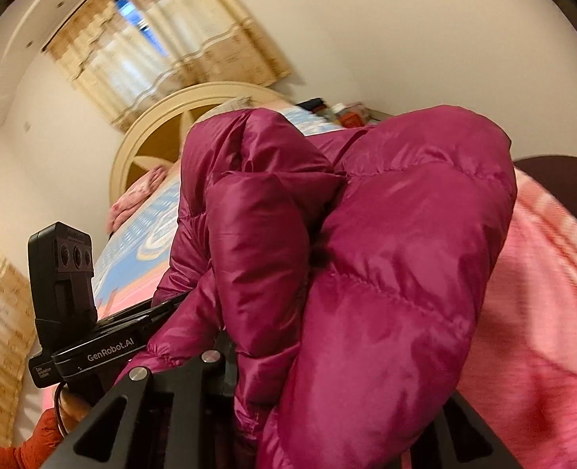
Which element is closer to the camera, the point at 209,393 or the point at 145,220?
the point at 209,393

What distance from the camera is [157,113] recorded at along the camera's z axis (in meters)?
1.578

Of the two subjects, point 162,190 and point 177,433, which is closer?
point 177,433

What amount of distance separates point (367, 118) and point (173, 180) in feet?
5.052

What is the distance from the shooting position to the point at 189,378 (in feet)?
0.219

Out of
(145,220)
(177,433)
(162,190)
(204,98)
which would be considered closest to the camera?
(177,433)

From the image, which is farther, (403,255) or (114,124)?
(114,124)

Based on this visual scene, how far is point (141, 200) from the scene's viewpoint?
1.445 m

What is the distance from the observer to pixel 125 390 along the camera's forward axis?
5.6 centimetres

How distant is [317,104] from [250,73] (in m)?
0.587

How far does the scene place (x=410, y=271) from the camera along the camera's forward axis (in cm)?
6.4

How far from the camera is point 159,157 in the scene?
1780mm

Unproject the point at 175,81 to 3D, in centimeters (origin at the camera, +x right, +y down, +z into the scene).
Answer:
(-87.4, -122.0, 150.0)

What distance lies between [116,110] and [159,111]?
17.19 inches

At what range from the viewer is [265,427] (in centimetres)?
6.3

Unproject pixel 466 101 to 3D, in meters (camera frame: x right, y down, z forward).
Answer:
(0.858, -0.647, 0.806)

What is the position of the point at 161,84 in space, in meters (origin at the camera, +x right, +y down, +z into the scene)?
(-0.997, -1.218, 1.489)

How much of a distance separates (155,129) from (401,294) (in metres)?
2.127

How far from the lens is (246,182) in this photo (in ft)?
0.273

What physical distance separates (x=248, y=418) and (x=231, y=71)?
201.8cm

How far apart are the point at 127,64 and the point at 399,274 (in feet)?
7.571

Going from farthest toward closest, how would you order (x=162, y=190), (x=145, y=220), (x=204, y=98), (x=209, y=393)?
(x=204, y=98) > (x=162, y=190) > (x=145, y=220) > (x=209, y=393)

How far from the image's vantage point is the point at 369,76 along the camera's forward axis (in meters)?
1.442
